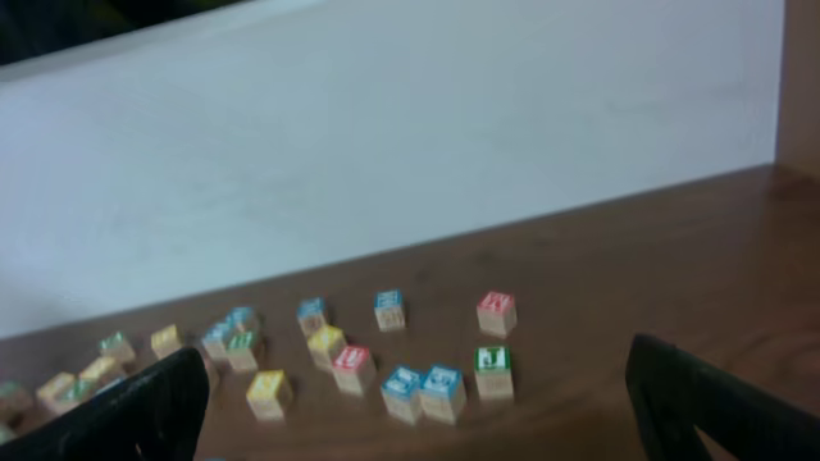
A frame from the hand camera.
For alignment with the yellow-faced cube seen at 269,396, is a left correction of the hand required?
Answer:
yes
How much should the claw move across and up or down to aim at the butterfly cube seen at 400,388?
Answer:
For a straight-on approach to the butterfly cube seen at 400,388, shift the end effector 0.6 cm to the left and 20.3 cm down.
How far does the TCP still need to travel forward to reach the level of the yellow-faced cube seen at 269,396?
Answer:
Counting only the direction the gripper points, the yellow-faced cube seen at 269,396 is ahead of the jaw tips by 21.3 cm.
